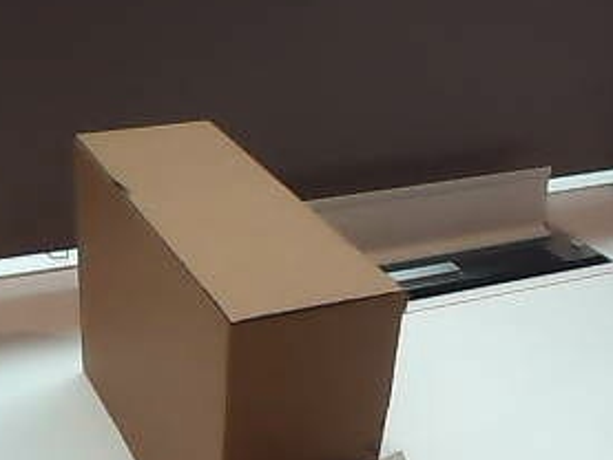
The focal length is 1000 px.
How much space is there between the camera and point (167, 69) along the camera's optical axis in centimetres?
77.8

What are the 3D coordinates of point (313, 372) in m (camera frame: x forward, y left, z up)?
(0.465, -0.003, -0.066)

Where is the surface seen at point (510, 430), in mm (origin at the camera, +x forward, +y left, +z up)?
(687, -137, -136)

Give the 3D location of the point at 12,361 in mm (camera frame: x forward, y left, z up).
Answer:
(687, 207, -92)

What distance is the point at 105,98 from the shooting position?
762 mm

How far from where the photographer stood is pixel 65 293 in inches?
30.96

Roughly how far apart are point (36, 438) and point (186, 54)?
0.324m

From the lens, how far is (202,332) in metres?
0.461

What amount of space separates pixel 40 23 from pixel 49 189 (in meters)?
0.129

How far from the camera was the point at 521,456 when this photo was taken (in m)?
0.661

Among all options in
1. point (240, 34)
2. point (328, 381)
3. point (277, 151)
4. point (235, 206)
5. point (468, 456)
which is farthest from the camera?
point (277, 151)

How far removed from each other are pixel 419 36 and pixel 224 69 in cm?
18.3

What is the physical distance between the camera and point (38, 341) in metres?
0.716

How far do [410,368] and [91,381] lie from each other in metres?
0.235

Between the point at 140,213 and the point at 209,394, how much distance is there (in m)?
0.111

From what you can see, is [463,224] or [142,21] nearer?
[142,21]

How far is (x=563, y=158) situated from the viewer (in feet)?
3.474

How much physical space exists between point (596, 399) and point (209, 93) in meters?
0.371

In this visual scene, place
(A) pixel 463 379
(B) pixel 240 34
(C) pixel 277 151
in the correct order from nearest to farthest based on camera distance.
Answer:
(A) pixel 463 379, (B) pixel 240 34, (C) pixel 277 151

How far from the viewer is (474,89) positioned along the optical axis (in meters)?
0.950

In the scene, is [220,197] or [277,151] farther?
[277,151]

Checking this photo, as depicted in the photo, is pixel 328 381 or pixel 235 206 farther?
pixel 235 206

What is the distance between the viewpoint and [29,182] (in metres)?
0.760
